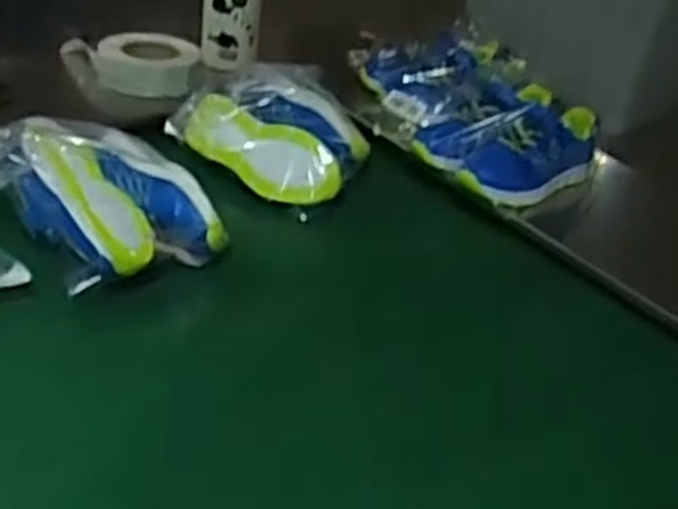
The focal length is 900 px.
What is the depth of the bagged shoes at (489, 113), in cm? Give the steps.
Edge pixels: (363, 33), (572, 184)
True span: about 33.5 cm
Span in pixels = sqrt((572 - 363)^2 + (184 - 33)^2) = 258 px
Distance = focal length * true span / span in pixels = 900 * 33.5 / 258 = 116.9 cm
